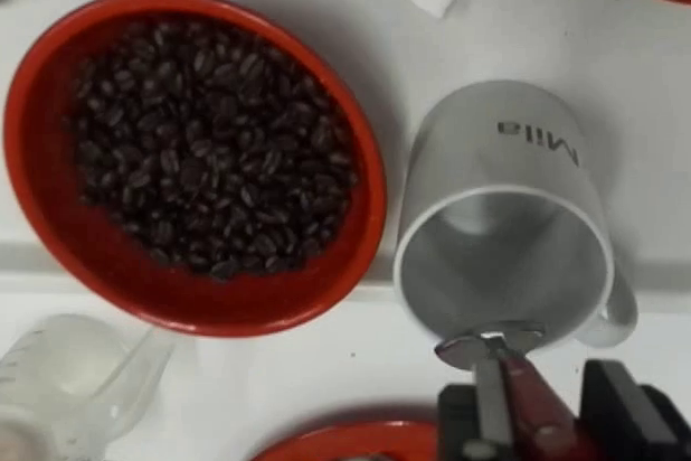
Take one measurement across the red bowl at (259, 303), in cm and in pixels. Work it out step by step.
Real size ≈ 16.0 cm
Edges: (21, 64), (369, 264)
Size in the image = √((369 − 21)² + (264 − 64)²) = 401 px
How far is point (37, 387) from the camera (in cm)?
41.6
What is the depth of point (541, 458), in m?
0.145
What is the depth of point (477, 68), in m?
0.358
